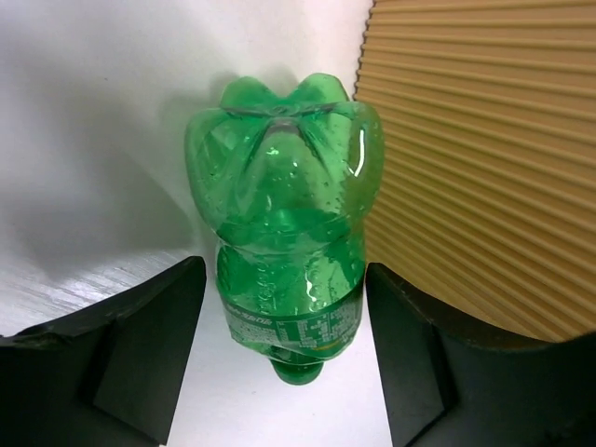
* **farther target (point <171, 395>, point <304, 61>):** point <304, 61>
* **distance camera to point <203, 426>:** 21 centimeters
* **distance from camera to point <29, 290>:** 13 centimeters
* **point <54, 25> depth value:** 10 centimeters
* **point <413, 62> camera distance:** 13 centimeters
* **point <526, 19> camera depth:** 10 centimeters
